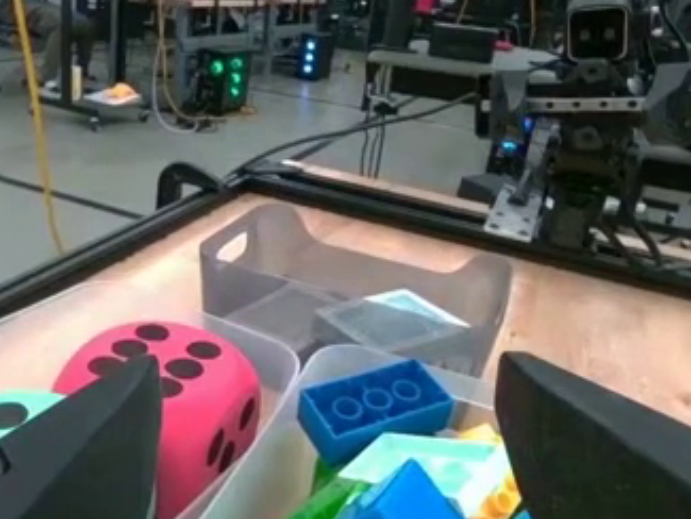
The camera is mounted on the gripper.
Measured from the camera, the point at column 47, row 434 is 73 mm away.
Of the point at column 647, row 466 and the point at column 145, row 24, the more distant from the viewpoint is the point at column 145, row 24.
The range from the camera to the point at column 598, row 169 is 714 mm.
